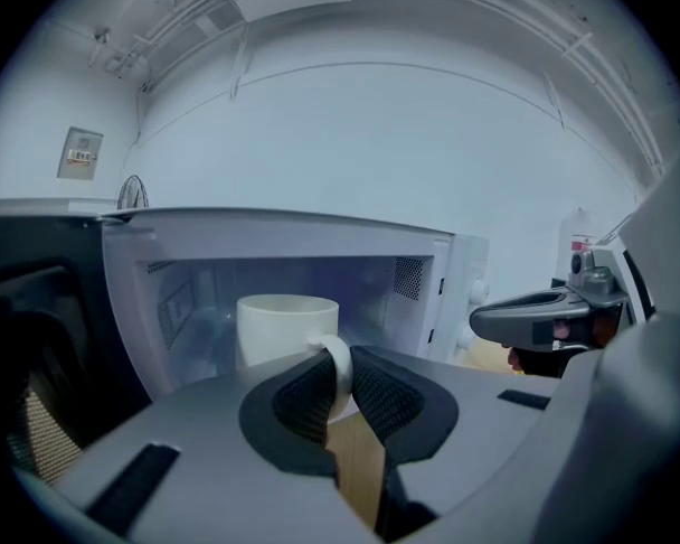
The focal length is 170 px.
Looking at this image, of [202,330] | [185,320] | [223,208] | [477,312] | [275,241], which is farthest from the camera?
[202,330]

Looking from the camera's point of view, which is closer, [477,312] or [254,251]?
[254,251]

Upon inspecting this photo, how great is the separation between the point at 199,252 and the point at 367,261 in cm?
26.3

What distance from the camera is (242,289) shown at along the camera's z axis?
0.324 metres

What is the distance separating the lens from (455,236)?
20.0cm

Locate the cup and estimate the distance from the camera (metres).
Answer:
(284, 329), 0.105 metres

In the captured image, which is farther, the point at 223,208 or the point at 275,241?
the point at 275,241

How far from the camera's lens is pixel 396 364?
7.4 cm

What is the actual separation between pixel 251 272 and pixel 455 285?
14.30 inches

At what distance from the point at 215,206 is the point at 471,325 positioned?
0.221 m

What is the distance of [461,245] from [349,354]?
0.201 m

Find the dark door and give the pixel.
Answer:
[30, 327]

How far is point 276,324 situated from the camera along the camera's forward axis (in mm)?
105

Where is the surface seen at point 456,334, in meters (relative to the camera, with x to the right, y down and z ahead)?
(0.171, 0.092, 0.212)

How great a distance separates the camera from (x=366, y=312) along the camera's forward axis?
12.41 inches

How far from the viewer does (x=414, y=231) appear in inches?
6.39

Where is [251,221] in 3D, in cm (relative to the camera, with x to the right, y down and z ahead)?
(-5.4, -3.1, 9.2)

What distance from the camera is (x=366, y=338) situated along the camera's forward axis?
309 millimetres

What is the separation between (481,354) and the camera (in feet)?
0.995
